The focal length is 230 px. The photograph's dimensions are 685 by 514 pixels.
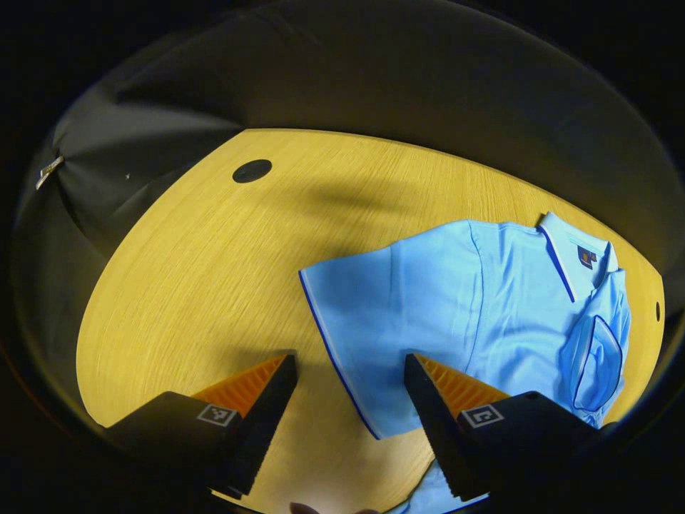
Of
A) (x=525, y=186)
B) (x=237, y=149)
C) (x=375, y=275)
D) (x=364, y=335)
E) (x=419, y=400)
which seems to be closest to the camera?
(x=419, y=400)

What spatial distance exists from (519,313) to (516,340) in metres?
0.03

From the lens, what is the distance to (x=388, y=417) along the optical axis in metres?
0.12

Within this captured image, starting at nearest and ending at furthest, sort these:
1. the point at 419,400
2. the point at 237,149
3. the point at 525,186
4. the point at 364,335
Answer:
the point at 419,400
the point at 364,335
the point at 525,186
the point at 237,149

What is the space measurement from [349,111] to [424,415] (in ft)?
1.20

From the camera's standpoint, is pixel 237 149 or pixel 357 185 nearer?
pixel 357 185

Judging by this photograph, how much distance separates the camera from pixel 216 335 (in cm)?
16.0

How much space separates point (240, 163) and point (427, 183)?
0.873ft

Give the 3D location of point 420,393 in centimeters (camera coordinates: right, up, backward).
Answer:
(4.5, -9.1, -10.6)

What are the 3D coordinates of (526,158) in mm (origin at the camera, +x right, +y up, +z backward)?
(237, 149, -198)

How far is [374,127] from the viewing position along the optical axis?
0.28 meters

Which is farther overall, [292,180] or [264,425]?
[292,180]

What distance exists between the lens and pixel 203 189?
270mm

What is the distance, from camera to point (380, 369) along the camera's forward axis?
139mm

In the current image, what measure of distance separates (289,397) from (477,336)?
0.479ft

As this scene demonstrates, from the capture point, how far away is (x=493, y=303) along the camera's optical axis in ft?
0.51

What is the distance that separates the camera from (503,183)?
0.24 metres

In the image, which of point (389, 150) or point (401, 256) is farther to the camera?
point (389, 150)

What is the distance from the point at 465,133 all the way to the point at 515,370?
0.974 feet

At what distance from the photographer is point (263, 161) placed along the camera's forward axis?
0.29 meters

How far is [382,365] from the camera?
140 millimetres

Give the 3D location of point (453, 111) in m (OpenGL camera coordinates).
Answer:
(0.126, 0.194, -0.190)

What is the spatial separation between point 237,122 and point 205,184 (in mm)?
181
